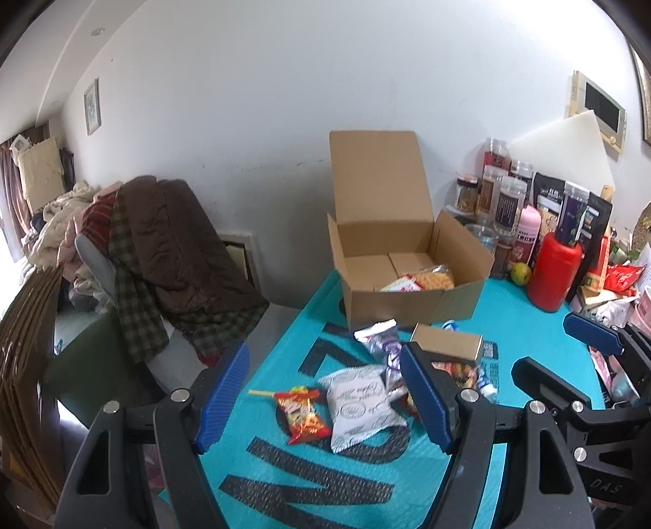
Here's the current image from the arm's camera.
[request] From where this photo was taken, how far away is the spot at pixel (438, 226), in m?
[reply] 0.539
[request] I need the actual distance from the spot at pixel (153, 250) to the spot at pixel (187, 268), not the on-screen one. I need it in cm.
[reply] 13.8
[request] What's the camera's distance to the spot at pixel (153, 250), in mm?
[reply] 598
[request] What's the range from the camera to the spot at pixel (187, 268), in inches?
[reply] 28.2
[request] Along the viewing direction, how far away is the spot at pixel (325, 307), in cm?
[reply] 45.0
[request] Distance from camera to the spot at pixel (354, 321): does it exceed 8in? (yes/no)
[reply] Yes
